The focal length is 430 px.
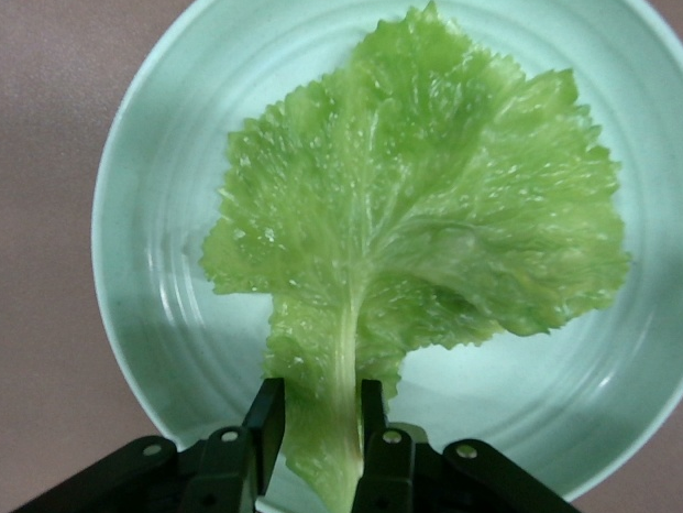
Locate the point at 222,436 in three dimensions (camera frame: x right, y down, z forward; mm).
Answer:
(-33, 50, 118)

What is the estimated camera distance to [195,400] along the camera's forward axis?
5.98 inches

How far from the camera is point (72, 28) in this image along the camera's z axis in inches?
5.79

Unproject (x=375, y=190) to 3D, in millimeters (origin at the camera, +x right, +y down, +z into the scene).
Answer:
(11, -20, 132)

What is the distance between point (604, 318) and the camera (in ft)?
0.502

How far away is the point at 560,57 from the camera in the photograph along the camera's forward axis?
0.427 feet

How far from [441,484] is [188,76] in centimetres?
13.5

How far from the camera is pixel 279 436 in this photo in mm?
148

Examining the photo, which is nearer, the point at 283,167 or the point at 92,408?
the point at 283,167

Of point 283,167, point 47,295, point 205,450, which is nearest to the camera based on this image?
point 205,450

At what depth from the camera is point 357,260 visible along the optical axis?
13.4 cm

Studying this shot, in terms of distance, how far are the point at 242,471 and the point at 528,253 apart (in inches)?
3.88

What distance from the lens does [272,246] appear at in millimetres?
140

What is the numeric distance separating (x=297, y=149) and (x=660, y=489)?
198 millimetres

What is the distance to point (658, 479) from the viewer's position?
0.171m

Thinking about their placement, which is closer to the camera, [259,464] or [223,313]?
[259,464]

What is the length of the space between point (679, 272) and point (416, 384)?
97 mm

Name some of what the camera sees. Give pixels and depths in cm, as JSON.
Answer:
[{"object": "lettuce", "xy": [420, 210], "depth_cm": 13.1}, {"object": "mint-green plate", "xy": [157, 155], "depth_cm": 13.7}]
